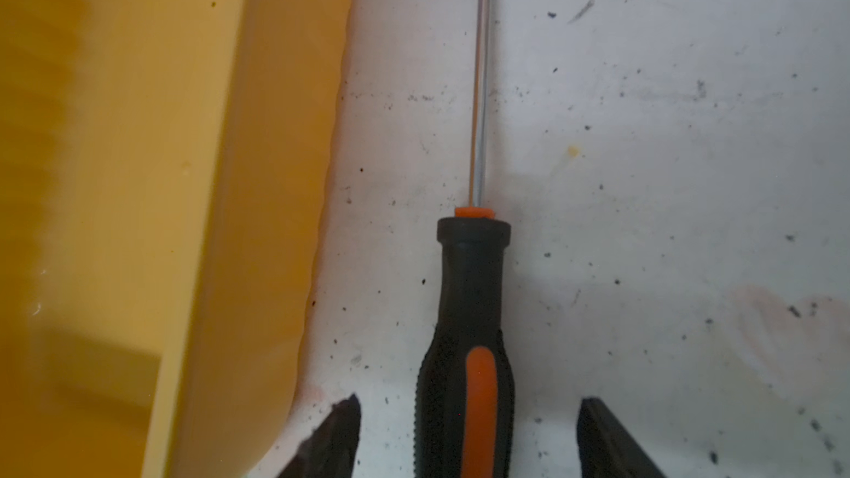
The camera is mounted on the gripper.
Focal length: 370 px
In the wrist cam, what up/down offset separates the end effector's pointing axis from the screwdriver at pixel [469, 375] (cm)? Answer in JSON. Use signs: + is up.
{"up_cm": 0.4}
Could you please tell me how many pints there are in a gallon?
Eight pints
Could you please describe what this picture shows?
The picture shows a close-up of a screwdriver with a black and orange handle on a marked white surface, with a yellow container to its left and two dark gripper tips at the bottom edge.
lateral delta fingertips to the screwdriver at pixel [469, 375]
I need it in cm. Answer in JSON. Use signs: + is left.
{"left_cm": -0.1}
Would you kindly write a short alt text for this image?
A black and orange screwdriver lies on a speckled white surface next to a yellow container.
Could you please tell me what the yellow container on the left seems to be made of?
Plastic, it seems
